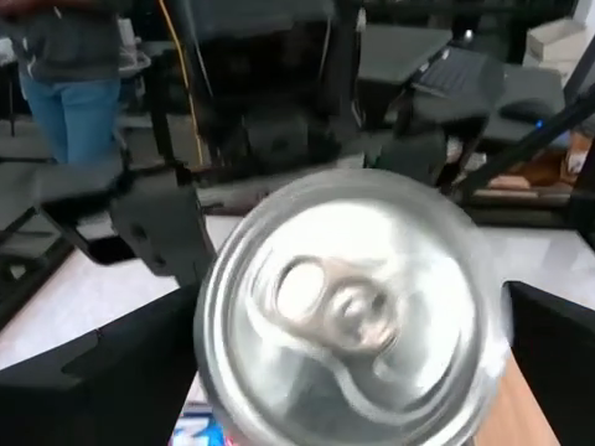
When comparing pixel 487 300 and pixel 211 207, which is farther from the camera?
pixel 211 207

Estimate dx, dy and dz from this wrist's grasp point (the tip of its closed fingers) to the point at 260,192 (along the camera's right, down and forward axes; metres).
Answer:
(-0.030, -0.032, 0.057)

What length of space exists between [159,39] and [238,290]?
97.97 inches

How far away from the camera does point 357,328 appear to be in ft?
0.233

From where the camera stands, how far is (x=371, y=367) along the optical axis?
70 millimetres

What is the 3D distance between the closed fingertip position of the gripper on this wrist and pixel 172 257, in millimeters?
76

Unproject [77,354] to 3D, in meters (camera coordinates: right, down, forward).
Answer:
(-0.036, 0.021, 0.066)

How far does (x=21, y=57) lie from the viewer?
4.830 feet

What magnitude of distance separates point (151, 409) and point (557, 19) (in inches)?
151.70

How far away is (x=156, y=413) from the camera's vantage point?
0.079 meters

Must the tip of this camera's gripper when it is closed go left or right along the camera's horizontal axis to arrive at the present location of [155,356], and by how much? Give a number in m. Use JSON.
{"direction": "left", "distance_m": 0.043}

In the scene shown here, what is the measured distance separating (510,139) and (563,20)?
2874 millimetres

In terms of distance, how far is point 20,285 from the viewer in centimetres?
47.9

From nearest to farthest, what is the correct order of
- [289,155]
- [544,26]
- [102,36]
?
[289,155]
[102,36]
[544,26]

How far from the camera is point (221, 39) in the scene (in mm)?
123

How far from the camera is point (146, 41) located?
217.9cm

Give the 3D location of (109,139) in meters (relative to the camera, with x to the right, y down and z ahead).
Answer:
(-0.723, -0.323, 1.580)

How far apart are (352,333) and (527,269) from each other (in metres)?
0.530

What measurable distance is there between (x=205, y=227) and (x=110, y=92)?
1.595 metres

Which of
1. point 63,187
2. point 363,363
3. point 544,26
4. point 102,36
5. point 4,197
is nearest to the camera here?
point 363,363

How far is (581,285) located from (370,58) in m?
0.662

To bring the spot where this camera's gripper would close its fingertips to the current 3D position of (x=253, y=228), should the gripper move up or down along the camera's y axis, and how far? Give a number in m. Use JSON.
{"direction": "up", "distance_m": 0.019}

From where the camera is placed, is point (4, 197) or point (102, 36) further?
point (4, 197)

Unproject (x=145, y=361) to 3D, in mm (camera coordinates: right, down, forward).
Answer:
(-28, 26, 75)

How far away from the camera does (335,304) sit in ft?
0.236

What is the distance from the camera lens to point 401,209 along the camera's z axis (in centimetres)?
8.4

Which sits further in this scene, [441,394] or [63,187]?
[63,187]
